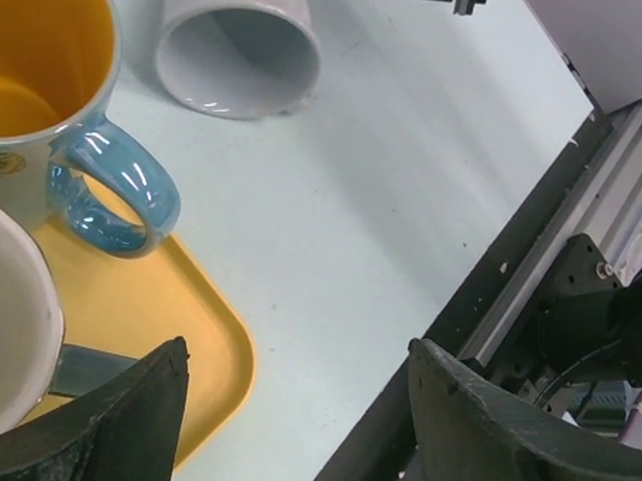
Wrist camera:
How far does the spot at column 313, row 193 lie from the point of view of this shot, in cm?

around 34.6cm

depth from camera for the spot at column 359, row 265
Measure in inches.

around 13.8in

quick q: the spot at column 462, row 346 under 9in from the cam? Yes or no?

no

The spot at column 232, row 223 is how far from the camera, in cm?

around 31.2cm

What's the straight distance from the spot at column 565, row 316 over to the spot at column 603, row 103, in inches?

around 12.9in

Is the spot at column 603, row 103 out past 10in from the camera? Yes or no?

yes

